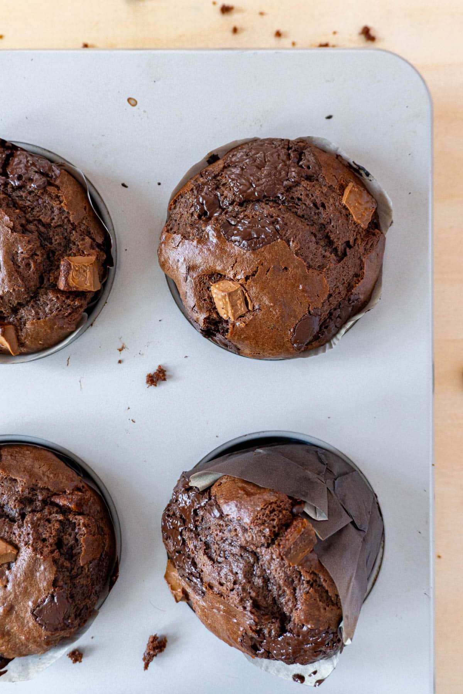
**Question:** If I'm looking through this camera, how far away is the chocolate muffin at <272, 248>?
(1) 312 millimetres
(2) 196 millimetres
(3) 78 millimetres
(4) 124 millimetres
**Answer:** (2) 196 millimetres

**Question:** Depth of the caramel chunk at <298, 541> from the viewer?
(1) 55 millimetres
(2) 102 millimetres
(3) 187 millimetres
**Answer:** (3) 187 millimetres

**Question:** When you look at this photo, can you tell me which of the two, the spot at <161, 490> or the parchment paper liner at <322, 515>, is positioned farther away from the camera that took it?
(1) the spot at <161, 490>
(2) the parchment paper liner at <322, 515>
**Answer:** (1) the spot at <161, 490>

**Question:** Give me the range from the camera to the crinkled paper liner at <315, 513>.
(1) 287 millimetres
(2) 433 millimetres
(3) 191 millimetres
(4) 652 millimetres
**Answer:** (3) 191 millimetres

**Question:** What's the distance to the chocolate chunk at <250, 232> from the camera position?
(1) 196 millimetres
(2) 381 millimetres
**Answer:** (1) 196 millimetres

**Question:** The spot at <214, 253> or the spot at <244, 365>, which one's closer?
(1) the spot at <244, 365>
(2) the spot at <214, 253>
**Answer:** (2) the spot at <214, 253>

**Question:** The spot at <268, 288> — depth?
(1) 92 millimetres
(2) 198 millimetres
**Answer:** (2) 198 millimetres

